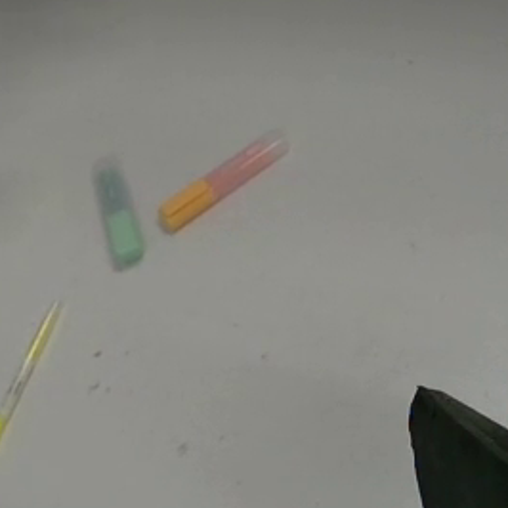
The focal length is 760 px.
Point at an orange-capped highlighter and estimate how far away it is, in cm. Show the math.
Position in the image: (184, 207)
Edges: (160, 223), (286, 139)
Apparent size = √((286 - 160)² + (223 - 139)²) = 151 px
Physical size ≈ 12.2 cm
Distance from the camera = focal length × physical size / apparent size = 760 × 12.2 / 151 = 61.4 cm
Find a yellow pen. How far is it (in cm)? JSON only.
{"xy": [0, 421], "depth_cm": 55.6}
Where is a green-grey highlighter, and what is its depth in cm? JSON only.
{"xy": [125, 239], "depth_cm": 60.5}
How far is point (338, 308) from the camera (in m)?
0.515
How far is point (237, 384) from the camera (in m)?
0.509
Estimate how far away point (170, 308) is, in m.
0.559
